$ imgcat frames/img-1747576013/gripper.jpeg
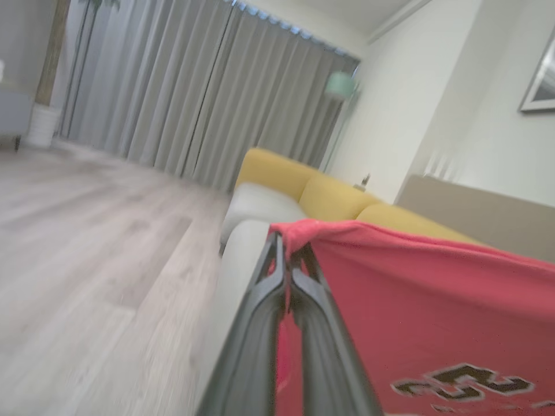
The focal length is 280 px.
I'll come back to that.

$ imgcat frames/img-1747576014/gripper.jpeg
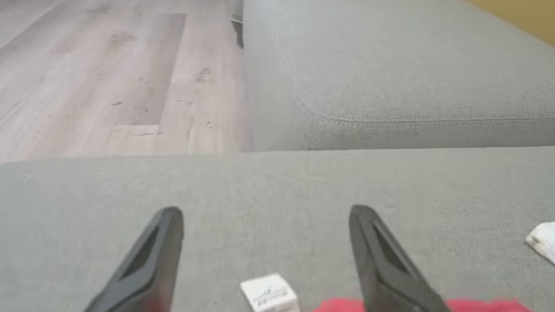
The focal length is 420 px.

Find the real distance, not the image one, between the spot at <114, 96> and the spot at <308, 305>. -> The distance is about 4.1 feet.
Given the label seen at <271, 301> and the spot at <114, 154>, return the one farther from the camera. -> That would be the spot at <114, 154>.
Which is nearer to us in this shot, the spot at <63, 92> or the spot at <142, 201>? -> The spot at <142, 201> is in front.
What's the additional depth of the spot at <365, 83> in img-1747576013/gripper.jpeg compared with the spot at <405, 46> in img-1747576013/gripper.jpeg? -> It's 2.2 feet deeper.
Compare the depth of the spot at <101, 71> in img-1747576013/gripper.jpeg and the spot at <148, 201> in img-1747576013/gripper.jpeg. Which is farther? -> the spot at <101, 71> in img-1747576013/gripper.jpeg
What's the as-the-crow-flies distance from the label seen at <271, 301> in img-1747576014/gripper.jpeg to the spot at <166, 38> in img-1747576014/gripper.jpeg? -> Around 5.8 feet, point to point.
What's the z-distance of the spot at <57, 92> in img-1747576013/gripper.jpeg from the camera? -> About 9.6 feet from the camera.
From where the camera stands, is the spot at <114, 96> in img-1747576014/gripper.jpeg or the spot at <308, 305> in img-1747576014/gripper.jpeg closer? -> The spot at <308, 305> in img-1747576014/gripper.jpeg is nearer the lens.
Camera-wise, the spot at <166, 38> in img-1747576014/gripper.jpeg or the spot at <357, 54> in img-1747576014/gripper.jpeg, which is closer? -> It looks like the spot at <357, 54> in img-1747576014/gripper.jpeg is nearer.
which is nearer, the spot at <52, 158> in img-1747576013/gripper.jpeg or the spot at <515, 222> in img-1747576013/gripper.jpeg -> The spot at <515, 222> in img-1747576013/gripper.jpeg.
